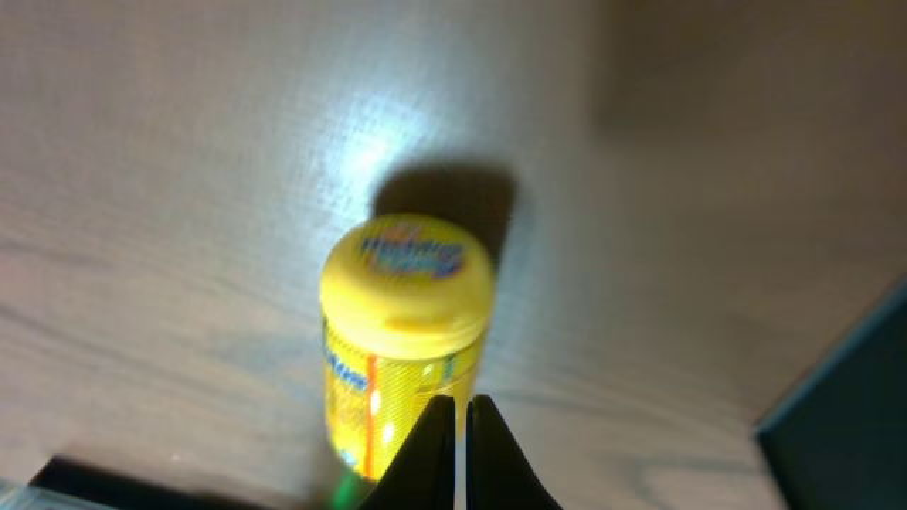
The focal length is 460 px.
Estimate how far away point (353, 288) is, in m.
0.126
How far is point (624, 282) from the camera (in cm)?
17.3
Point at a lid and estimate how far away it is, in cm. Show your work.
Location: (407, 276)
Endpoints: (324, 272), (492, 300)
Span in pixels = sqrt((492 - 324)^2 + (300 - 272)^2) = 170 px
Physical span ≈ 4.9 cm
Depth = focal length * physical span / span in pixels = 460 * 4.9 / 170 = 13.3 cm
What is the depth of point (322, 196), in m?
0.173
